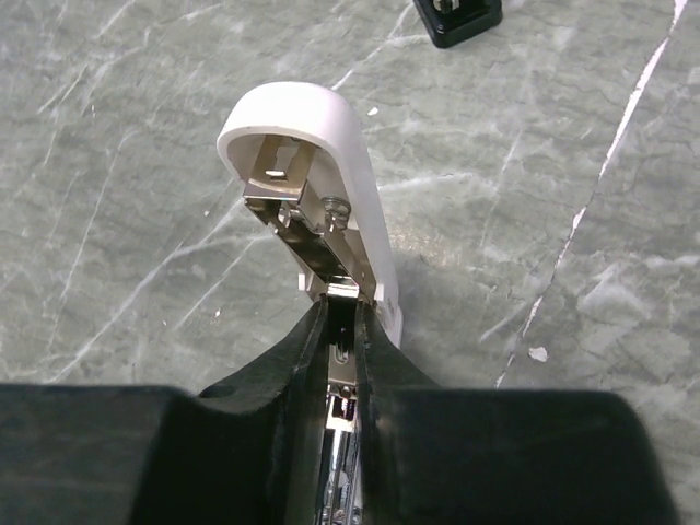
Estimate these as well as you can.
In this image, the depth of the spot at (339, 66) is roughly 20.9 cm.
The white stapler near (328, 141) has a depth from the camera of 8.5 cm.
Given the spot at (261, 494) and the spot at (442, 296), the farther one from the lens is the spot at (442, 296).
